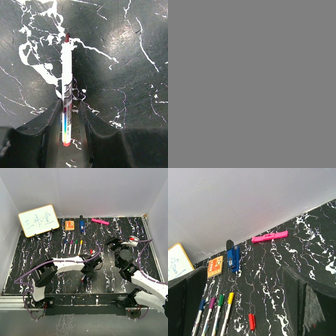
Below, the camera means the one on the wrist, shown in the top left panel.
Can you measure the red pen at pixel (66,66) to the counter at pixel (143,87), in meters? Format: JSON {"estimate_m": 0.078}
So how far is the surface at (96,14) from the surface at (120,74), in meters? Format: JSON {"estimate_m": 0.057}
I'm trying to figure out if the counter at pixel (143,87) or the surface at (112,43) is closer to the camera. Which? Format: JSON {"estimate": "surface at (112,43)"}
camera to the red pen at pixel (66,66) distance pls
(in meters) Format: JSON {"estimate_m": 0.122}
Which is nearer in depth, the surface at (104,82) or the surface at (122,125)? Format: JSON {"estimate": "surface at (104,82)"}
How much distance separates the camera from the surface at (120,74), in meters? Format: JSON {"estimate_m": 0.133}
